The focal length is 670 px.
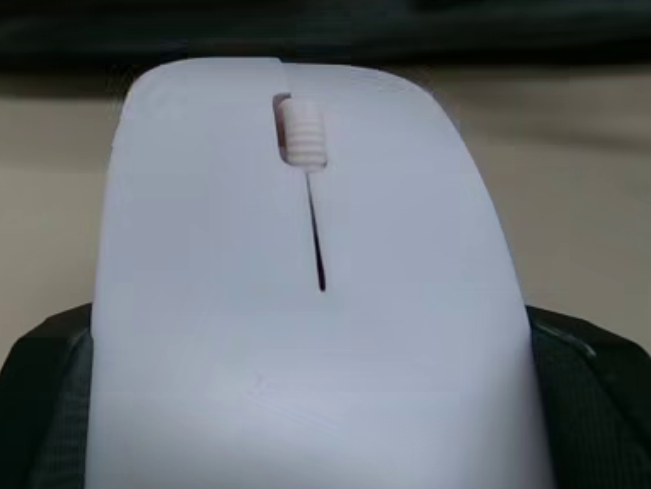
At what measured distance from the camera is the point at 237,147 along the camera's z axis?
0.09 m

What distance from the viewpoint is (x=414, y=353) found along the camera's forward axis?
0.254 feet

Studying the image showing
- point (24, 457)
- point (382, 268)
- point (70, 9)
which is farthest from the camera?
point (70, 9)

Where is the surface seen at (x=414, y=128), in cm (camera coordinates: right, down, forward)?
(1.3, -1.7, 10.2)

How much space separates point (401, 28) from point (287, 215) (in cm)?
14.8

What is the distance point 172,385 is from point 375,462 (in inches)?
0.90

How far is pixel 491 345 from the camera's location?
81 millimetres

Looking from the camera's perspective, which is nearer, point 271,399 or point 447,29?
point 271,399

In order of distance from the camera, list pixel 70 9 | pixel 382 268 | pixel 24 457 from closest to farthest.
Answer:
pixel 24 457
pixel 382 268
pixel 70 9

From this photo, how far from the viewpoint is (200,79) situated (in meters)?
0.10

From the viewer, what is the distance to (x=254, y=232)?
83 millimetres

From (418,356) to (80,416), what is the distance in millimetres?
38

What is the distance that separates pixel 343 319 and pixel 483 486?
0.075ft

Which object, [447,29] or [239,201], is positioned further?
[447,29]

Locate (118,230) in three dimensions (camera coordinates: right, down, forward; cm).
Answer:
(-2.6, -0.2, 8.2)

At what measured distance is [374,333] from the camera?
7.8cm

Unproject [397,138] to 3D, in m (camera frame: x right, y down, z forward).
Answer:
(0.010, -0.015, 0.099)

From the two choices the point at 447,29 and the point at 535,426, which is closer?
the point at 535,426

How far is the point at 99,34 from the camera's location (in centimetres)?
21.3

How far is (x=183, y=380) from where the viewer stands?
7.1cm

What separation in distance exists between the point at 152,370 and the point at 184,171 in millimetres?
30

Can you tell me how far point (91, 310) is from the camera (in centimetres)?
8.2

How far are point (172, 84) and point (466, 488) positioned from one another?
7.0 cm
